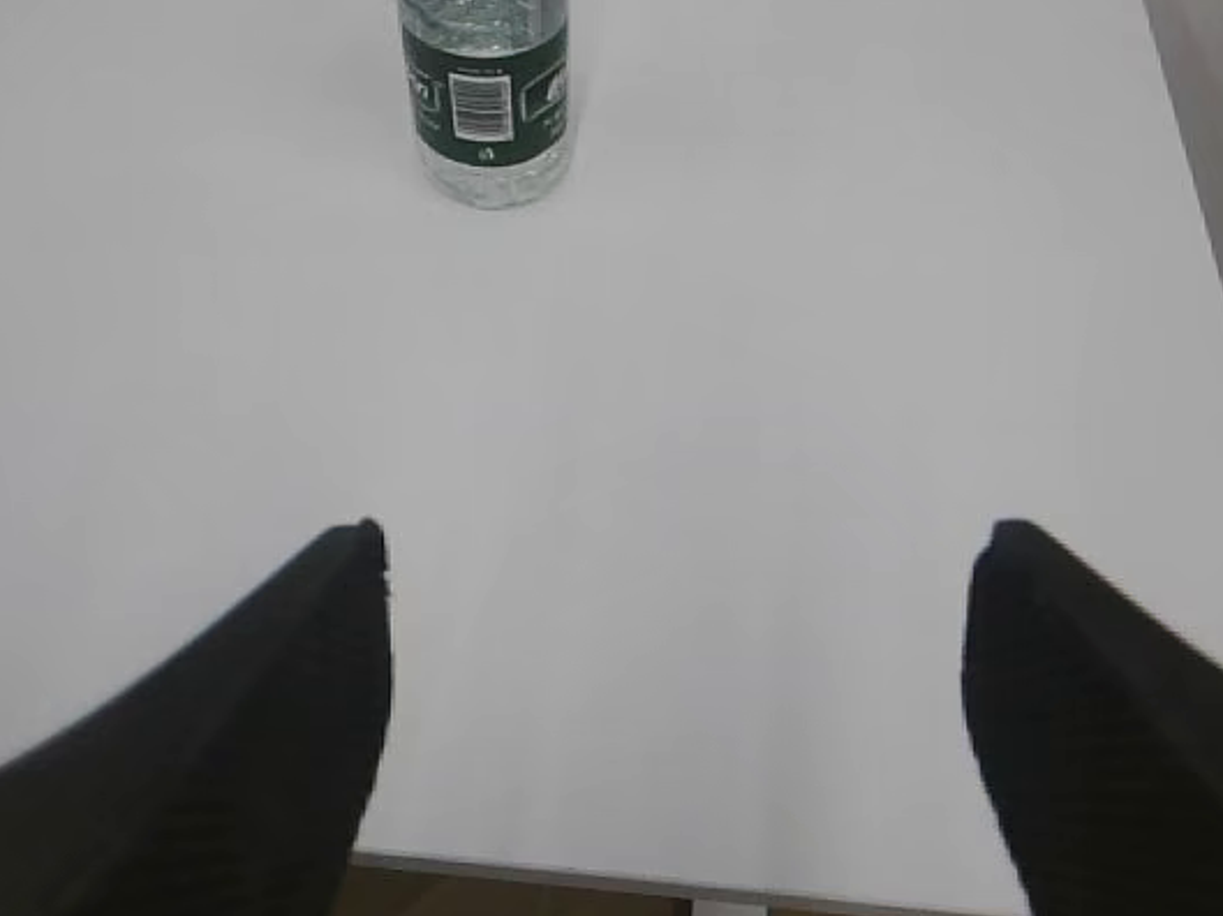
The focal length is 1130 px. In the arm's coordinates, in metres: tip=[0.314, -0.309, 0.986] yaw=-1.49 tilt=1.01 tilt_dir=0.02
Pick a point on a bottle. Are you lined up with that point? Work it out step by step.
Bottle: at (479, 19)
Spot straight below the gripper: (586, 874)
Error right in the image ≈ -0.044 m
Error up in the image ≈ 0.248 m
Image right, in the arm's axes = (cos(yaw), sin(yaw)) = (cos(-1.49), sin(-1.49)) = (0.081, -0.997)
Image up, in the arm's axes = (-sin(yaw), cos(yaw)) = (0.997, 0.081)
Move = error right · image right + error up · image up = -0.044 · (0.081, -0.997) + 0.248 · (0.997, 0.081) = (0.244, 0.064) m
Goal = tip + move = (0.314, -0.309) + (0.244, 0.064) = (0.558, -0.245) m
Distance to move = √(0.244² + 0.064²) = 0.252 m
Lined up (within 0.02 m)? 0.252 ≥ 0.02, so no
